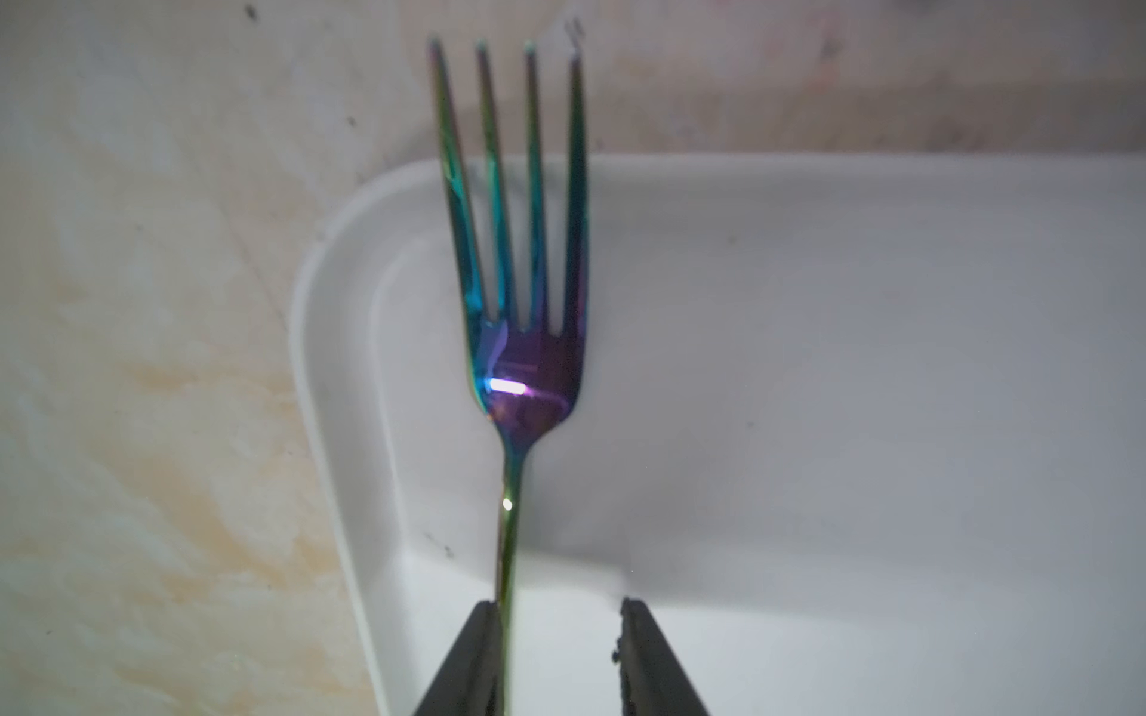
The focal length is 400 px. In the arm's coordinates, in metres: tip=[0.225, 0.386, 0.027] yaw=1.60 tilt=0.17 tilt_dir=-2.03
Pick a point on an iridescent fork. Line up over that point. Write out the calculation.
Iridescent fork: at (523, 372)
Where the gripper would land: (588, 597)
Error right in the picture ≈ -0.012 m
Error up in the picture ≈ 0.054 m
Picture right, in the arm's axes = (cos(yaw), sin(yaw)) = (cos(1.60), sin(1.60)) = (-0.029, 1.000)
Picture up, in the arm's axes = (-sin(yaw), cos(yaw)) = (-1.000, -0.029)
Move = error right * picture right + error up * picture up = -0.012 * (-0.029, 1.000) + 0.054 * (-1.000, -0.029) = (-0.054, -0.014) m
Goal = tip + move = (0.225, 0.386) + (-0.054, -0.014) = (0.171, 0.372) m
Distance to move = sqrt((-0.054)^2 + (-0.014)^2) = 0.056 m
Lined up before the move (within 0.02 m)? 0.056 >= 0.02, so no
